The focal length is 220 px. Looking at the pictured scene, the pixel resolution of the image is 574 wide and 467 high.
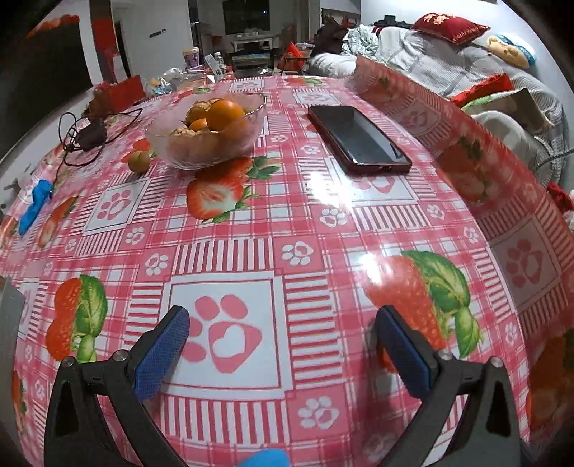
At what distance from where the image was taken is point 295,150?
8.00 inches

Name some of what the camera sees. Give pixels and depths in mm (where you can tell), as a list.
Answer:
- red embroidered cushion (450, 27)
- table (287, 223): 149 mm
- sofa (448, 68)
- phone (358, 138): 203 mm
- cup (192, 58)

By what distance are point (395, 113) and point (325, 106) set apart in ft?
0.38

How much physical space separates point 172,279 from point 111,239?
0.275 feet

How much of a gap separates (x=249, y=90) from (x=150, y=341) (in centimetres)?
44.1

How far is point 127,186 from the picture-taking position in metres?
0.19

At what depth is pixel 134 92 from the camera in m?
1.68

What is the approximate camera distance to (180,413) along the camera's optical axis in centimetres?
7.8

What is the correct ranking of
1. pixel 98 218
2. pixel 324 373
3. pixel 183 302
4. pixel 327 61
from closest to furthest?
1. pixel 324 373
2. pixel 183 302
3. pixel 98 218
4. pixel 327 61

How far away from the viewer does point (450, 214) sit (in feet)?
0.50

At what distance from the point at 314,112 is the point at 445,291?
25.1 centimetres

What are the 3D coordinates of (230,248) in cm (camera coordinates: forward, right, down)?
(13.7, -3.3, 0.2)

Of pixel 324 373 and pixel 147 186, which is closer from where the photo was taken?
pixel 324 373

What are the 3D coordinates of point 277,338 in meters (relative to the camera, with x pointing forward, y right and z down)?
(0.104, -0.002, 0.047)

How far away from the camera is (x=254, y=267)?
12.9 centimetres

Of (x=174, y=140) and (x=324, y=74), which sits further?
(x=324, y=74)

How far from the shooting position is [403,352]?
0.239 ft

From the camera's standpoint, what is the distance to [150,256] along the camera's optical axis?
0.14 metres
